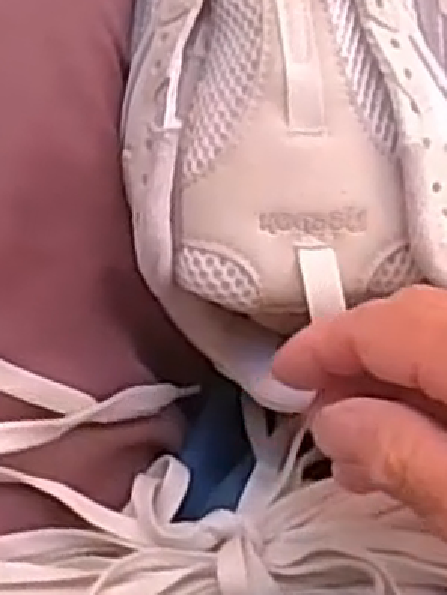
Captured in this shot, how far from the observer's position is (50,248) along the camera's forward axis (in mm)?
321

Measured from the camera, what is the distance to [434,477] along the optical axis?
0.249m

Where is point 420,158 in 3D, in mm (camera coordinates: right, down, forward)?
(56, -40, 296)

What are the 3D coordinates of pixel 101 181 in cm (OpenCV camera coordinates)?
(-3.7, -3.6, 32.2)

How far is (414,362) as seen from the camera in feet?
0.840

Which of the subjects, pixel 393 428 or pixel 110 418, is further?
pixel 110 418

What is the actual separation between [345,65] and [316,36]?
0.012 metres

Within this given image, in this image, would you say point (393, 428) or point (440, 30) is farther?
point (440, 30)

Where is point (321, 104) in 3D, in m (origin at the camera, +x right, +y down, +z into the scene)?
(0.028, -0.055, 0.296)

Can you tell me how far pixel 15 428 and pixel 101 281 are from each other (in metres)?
0.064

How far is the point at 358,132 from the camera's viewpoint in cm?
30.0

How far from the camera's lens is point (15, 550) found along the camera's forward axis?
336mm

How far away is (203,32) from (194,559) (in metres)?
0.159

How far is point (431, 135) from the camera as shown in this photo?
303 mm

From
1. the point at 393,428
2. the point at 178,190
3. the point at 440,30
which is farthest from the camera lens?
the point at 440,30

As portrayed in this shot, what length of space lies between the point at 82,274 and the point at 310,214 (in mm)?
75

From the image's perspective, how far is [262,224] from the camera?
298 mm

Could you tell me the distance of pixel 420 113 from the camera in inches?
11.90

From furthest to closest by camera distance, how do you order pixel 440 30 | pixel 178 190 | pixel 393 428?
1. pixel 440 30
2. pixel 178 190
3. pixel 393 428

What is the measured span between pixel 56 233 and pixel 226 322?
63mm

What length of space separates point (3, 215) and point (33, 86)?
3.9 cm

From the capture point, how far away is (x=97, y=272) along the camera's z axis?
328 millimetres
